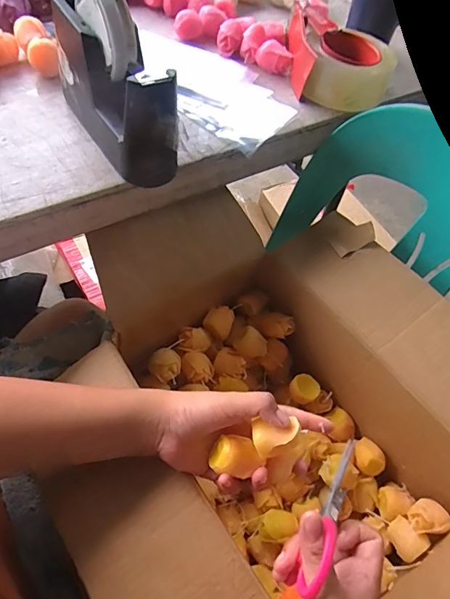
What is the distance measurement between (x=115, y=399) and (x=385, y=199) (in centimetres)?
146.9

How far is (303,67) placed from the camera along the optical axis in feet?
1.801

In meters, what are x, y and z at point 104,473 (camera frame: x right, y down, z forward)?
(-0.106, 0.153, 0.365)

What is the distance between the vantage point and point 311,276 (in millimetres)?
528

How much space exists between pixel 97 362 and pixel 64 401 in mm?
97

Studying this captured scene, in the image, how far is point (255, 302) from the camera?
57.7 centimetres

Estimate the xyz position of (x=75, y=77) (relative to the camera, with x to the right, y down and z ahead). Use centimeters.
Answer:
(-14.8, -22.0, 41.2)

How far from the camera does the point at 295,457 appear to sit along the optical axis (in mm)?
364

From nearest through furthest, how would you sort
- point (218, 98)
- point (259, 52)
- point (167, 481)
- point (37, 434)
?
1. point (37, 434)
2. point (167, 481)
3. point (218, 98)
4. point (259, 52)

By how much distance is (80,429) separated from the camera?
1.080 feet

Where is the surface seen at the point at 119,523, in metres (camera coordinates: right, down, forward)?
(-0.089, 0.189, 0.351)

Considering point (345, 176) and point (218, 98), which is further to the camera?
point (345, 176)

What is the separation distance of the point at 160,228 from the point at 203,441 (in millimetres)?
241

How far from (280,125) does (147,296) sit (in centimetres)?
25.6

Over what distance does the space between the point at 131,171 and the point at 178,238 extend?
0.112 metres

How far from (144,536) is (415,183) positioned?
1.658 feet

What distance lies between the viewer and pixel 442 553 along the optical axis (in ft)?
1.450

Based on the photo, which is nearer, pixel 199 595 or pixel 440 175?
pixel 199 595

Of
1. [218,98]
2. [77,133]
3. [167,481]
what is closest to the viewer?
[167,481]

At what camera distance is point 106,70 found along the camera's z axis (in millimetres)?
392

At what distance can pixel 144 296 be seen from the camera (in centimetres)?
49.7

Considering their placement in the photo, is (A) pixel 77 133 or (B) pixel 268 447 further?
(A) pixel 77 133

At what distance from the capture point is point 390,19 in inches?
23.35
